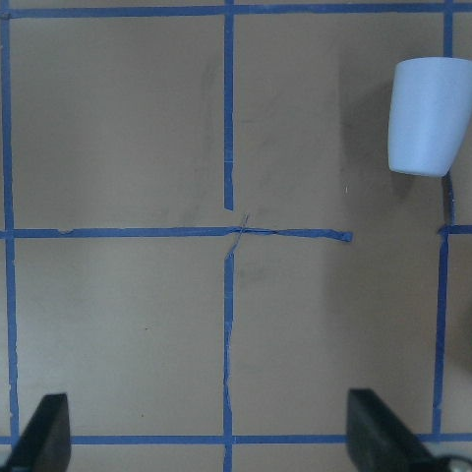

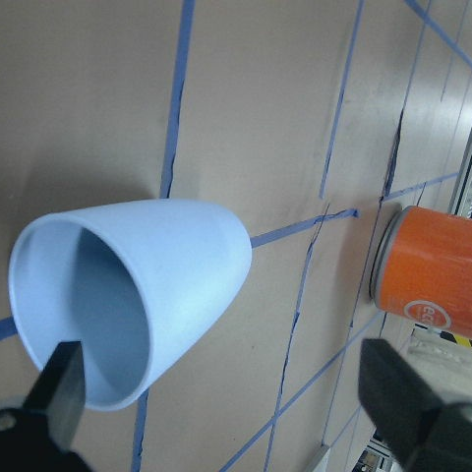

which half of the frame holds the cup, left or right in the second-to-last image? Right
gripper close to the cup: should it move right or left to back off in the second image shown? Right
